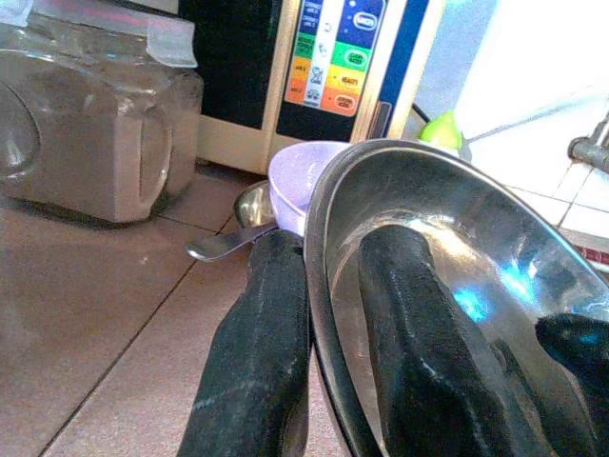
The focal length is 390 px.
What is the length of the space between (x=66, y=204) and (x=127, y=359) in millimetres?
140

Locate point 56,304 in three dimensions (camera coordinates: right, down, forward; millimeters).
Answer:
(-139, 42, 211)

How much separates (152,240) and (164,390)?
13.1 cm

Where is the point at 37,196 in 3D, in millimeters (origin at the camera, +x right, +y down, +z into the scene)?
(-190, -23, 268)

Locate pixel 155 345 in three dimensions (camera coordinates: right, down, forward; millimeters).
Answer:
(-80, 62, 202)

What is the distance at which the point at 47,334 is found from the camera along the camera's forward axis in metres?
0.19

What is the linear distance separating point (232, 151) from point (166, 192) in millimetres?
101

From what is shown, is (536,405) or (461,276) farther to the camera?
(461,276)

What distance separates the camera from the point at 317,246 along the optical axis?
0.290 ft

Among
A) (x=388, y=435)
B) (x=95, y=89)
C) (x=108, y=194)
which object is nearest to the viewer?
(x=388, y=435)

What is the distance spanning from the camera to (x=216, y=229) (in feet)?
1.03

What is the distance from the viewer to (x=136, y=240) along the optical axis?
278mm

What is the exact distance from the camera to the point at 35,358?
18.0 centimetres

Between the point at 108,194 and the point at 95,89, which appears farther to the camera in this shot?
the point at 108,194

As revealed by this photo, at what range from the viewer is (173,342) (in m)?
0.21

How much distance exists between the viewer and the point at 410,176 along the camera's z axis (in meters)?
0.16

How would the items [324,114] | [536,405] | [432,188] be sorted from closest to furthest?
[536,405], [432,188], [324,114]

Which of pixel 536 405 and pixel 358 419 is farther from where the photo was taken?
pixel 536 405

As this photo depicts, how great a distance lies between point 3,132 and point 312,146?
0.710ft

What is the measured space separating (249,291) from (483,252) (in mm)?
149

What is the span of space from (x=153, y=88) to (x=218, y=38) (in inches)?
4.90

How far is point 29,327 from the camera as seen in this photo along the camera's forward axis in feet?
0.64

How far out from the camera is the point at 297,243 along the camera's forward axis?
9.1 centimetres
